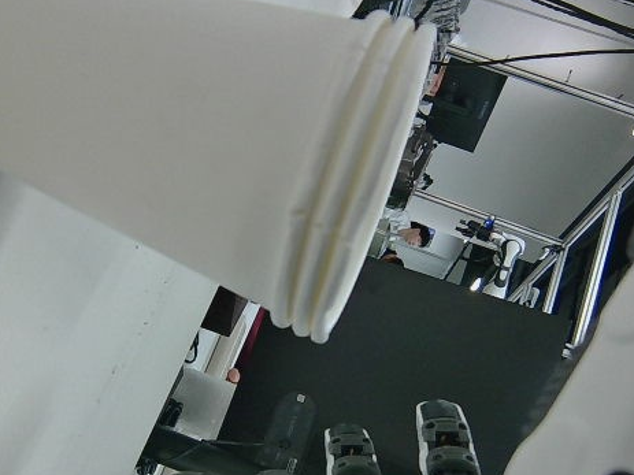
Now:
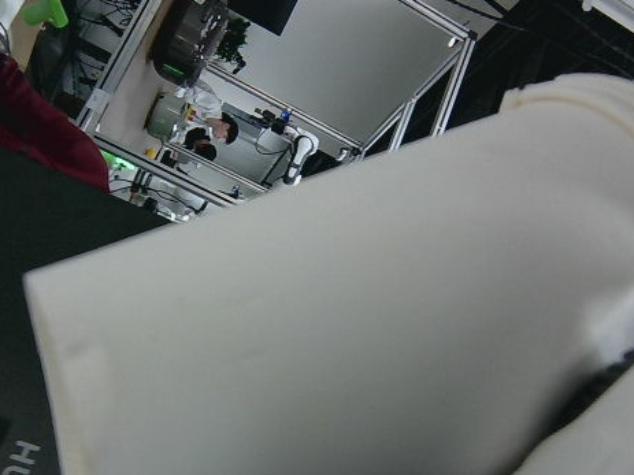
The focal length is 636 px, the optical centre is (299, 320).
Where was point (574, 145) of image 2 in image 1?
out of view
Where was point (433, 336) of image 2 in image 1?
out of view
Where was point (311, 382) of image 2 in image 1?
out of view
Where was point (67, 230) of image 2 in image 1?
[480, 329]
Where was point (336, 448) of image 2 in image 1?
out of view
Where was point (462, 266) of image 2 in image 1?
out of view
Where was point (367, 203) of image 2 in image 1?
out of view
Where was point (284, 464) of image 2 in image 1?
out of view
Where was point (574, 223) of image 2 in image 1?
out of view
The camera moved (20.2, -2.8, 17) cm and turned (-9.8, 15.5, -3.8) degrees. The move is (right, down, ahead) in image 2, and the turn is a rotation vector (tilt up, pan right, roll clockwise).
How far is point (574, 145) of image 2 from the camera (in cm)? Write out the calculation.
Same point in image 1: out of view, so can't triangulate
Estimated depth: about 12.6 cm
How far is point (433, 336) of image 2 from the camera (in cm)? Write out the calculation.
Same point in image 1: out of view, so can't triangulate
Estimated depth: about 10.5 cm
